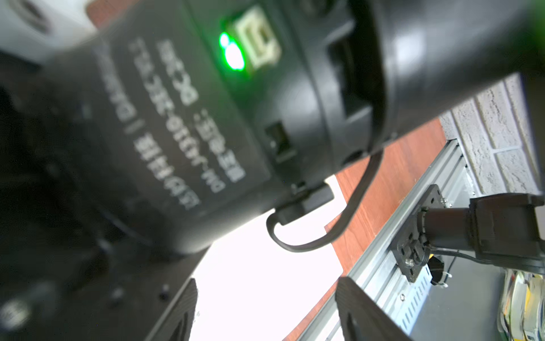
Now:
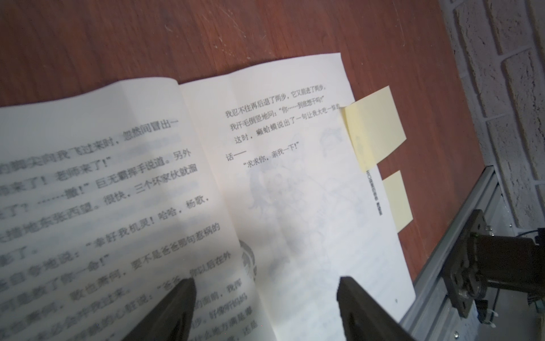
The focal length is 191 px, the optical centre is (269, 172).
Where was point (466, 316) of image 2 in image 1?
[413, 281]
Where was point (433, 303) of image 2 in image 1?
[381, 272]
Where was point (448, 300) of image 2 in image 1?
[397, 269]
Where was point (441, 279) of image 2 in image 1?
[390, 251]
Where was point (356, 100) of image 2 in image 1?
hidden
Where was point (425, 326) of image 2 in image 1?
[371, 293]
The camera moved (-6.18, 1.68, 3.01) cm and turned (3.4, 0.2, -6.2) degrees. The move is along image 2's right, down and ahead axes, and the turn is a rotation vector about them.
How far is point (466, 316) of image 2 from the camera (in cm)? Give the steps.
In image 1: (413, 281)
Lens distortion: small, but non-square pixels can throw off triangulation
Estimated depth: about 26.8 cm
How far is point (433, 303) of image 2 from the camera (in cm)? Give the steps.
In image 1: (381, 272)
Lens distortion: small, but non-square pixels can throw off triangulation
Estimated depth: about 23.8 cm
